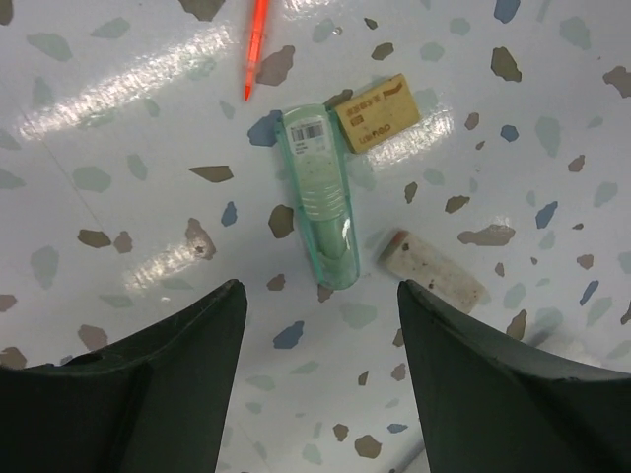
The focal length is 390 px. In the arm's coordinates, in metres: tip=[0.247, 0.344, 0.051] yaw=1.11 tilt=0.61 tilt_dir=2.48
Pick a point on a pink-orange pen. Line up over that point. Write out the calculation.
Pink-orange pen: pixel (252, 59)
Going straight down, the gripper lands at: (309, 258)
Offset right in the image ≈ -0.023 m
Offset up in the image ≈ 0.086 m
Image right, in the arm's axes = (cos(yaw), sin(yaw)) = (cos(1.11), sin(1.11)) = (0.445, 0.896)
Image up, in the arm's axes = (-sin(yaw), cos(yaw)) = (-0.896, 0.445)
Move = offset right × image right + offset up × image up = -0.023 × (0.445, 0.896) + 0.086 × (-0.896, 0.445) = (-0.087, 0.018) m
Target = tip + move = (0.247, 0.344) + (-0.087, 0.018) = (0.160, 0.362) m
Length of the move = √((-0.087)² + 0.018²) = 0.089 m
Lined up before the move (within 0.02 m)? 0.089 ≥ 0.02, so no
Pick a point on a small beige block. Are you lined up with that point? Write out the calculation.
Small beige block: pixel (385, 110)
Going straight down, the gripper lands at: (309, 258)
Offset right in the image ≈ 0.032 m
Offset up in the image ≈ 0.066 m
Image right, in the arm's axes = (cos(yaw), sin(yaw)) = (cos(1.11), sin(1.11)) = (0.445, 0.896)
Image up, in the arm's axes = (-sin(yaw), cos(yaw)) = (-0.896, 0.445)
Move = offset right × image right + offset up × image up = 0.032 × (0.445, 0.896) + 0.066 × (-0.896, 0.445) = (-0.045, 0.058) m
Target = tip + move = (0.247, 0.344) + (-0.045, 0.058) = (0.202, 0.402) m
Length of the move = √((-0.045)² + 0.058²) = 0.073 m
Lined up (within 0.02 m)? 0.073 ≥ 0.02, so no
